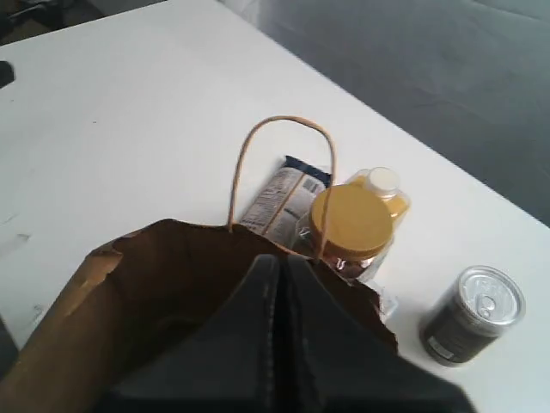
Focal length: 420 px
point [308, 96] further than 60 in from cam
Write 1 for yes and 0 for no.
0
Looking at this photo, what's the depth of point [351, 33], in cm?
Approximately 127.6 cm
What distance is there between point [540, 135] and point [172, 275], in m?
Approximately 0.966 m
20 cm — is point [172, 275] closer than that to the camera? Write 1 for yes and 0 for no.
0
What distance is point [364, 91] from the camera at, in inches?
Approximately 52.3 in
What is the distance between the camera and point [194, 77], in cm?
Approximately 87.0 cm
